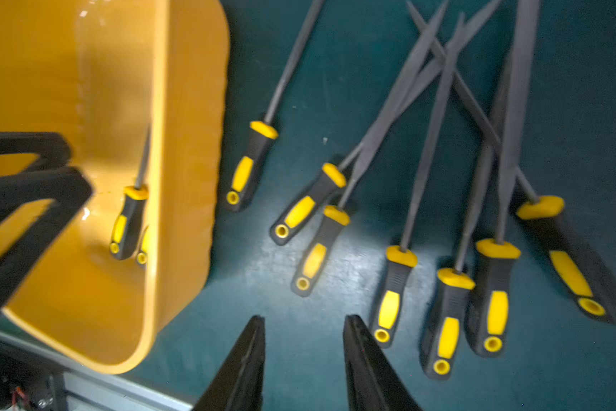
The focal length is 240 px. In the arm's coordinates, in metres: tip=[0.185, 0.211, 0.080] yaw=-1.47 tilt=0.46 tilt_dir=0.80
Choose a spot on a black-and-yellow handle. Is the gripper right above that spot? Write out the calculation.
Black-and-yellow handle: at (331, 179)
Going straight down, the gripper lands at: (325, 267)
Error right in the image ≈ 0.003 m
Error up in the image ≈ 0.055 m
Image right, in the arm's axes = (cos(yaw), sin(yaw)) = (cos(-1.47), sin(-1.47)) = (0.101, -0.995)
Image up, in the arm's axes = (-sin(yaw), cos(yaw)) = (0.995, 0.101)
Move = error right * image right + error up * image up = 0.003 * (0.101, -0.995) + 0.055 * (0.995, 0.101) = (0.055, 0.003) m
Goal = tip + move = (0.185, 0.211) + (0.055, 0.003) = (0.240, 0.214) m
Length of the move = sqrt(0.055^2 + 0.003^2) = 0.055 m
Lined up (within 0.02 m)? 0.055 >= 0.02, so no
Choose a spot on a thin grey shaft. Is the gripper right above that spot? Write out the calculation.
Thin grey shaft: at (450, 61)
Going straight down, the gripper lands at: (325, 267)
Error right in the image ≈ 0.066 m
Error up in the image ≈ 0.116 m
Image right, in the arm's axes = (cos(yaw), sin(yaw)) = (cos(-1.47), sin(-1.47)) = (0.101, -0.995)
Image up, in the arm's axes = (-sin(yaw), cos(yaw)) = (0.995, 0.101)
Move = error right * image right + error up * image up = 0.066 * (0.101, -0.995) + 0.116 * (0.995, 0.101) = (0.122, -0.054) m
Goal = tip + move = (0.185, 0.211) + (0.122, -0.054) = (0.307, 0.157) m
Length of the move = sqrt(0.122^2 + (-0.054)^2) = 0.133 m
Lined up (within 0.02 m)? 0.133 >= 0.02, so no
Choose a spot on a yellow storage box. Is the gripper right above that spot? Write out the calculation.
Yellow storage box: at (82, 61)
Going straight down, the gripper lands at: (325, 267)
Error right in the image ≈ -0.211 m
Error up in the image ≈ 0.144 m
Image right, in the arm's axes = (cos(yaw), sin(yaw)) = (cos(-1.47), sin(-1.47)) = (0.101, -0.995)
Image up, in the arm's axes = (-sin(yaw), cos(yaw)) = (0.995, 0.101)
Move = error right * image right + error up * image up = -0.211 * (0.101, -0.995) + 0.144 * (0.995, 0.101) = (0.122, 0.224) m
Goal = tip + move = (0.185, 0.211) + (0.122, 0.224) = (0.307, 0.435) m
Length of the move = sqrt(0.122^2 + 0.224^2) = 0.255 m
Lined up (within 0.02 m)? 0.255 >= 0.02, so no
